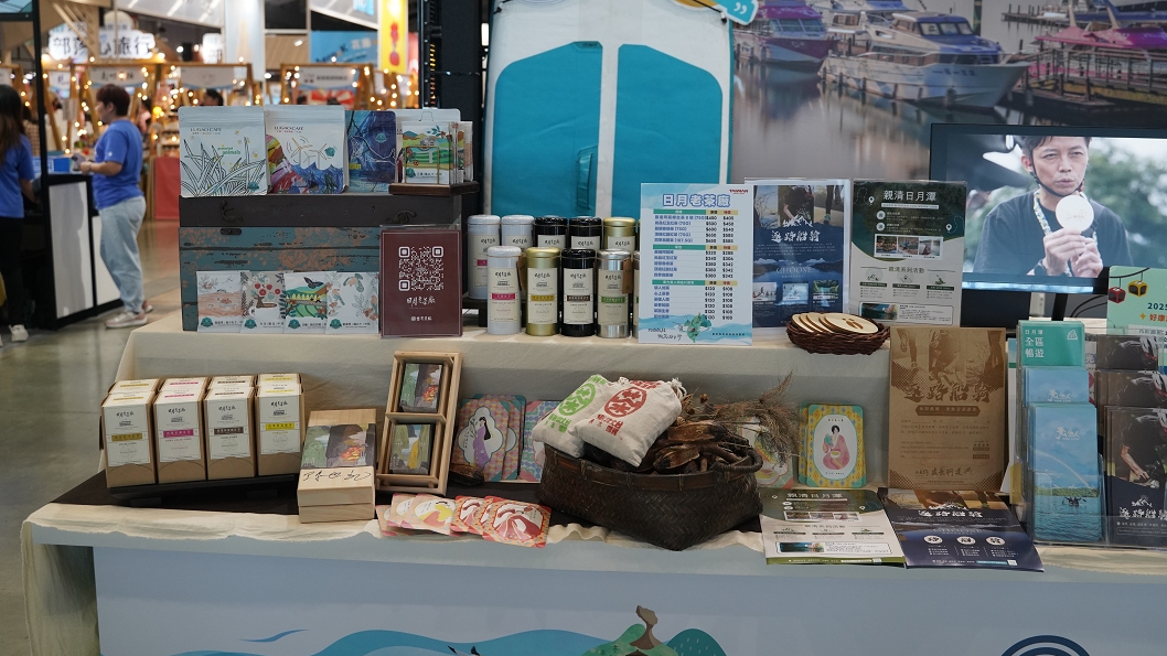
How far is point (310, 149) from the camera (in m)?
1.99
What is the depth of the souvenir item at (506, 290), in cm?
200.4
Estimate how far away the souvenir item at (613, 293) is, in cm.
200.1
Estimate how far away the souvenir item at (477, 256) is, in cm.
208.8
